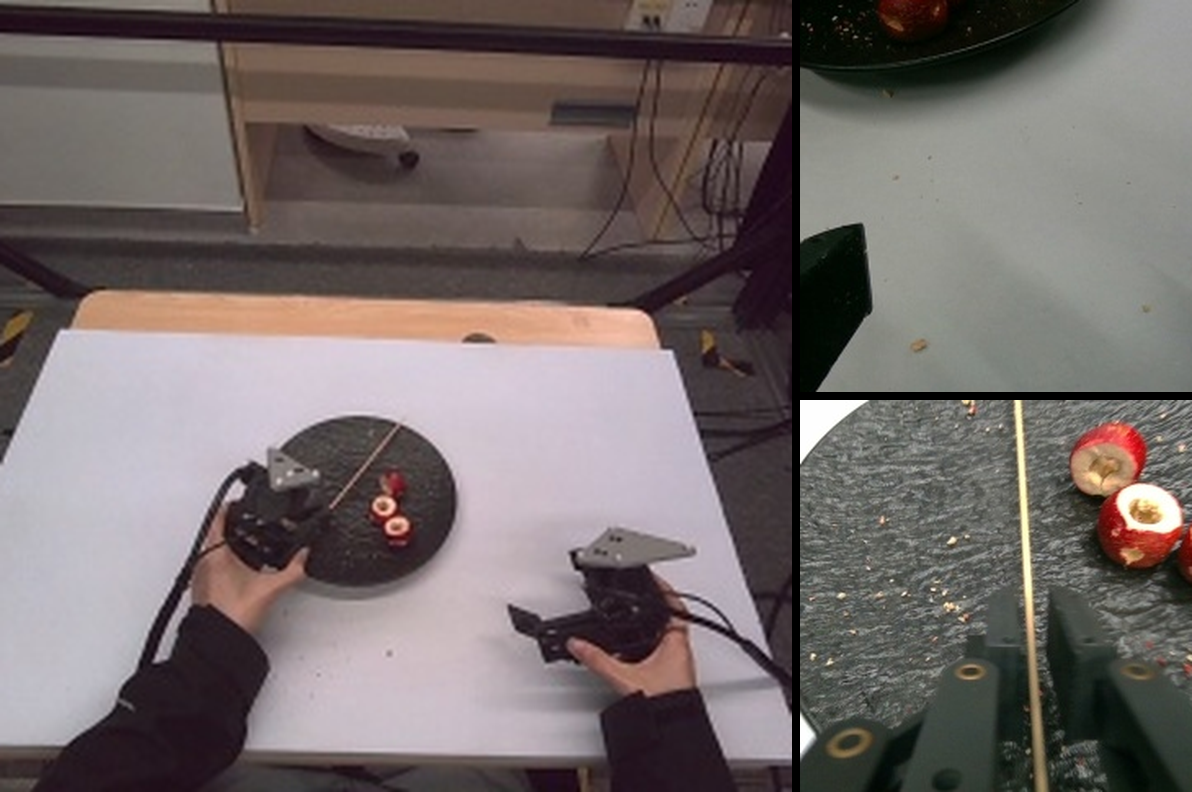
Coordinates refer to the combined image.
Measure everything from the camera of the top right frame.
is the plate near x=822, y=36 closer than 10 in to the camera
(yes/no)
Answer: yes
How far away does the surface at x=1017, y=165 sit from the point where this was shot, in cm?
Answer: Its depth is about 15.2 cm.
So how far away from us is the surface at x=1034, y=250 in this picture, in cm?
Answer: About 13.0 cm.
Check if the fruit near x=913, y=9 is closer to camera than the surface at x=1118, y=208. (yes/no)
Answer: no
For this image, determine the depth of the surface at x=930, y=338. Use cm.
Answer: Maybe 12.0 cm.
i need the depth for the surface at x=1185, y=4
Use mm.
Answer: It's 192 mm away.
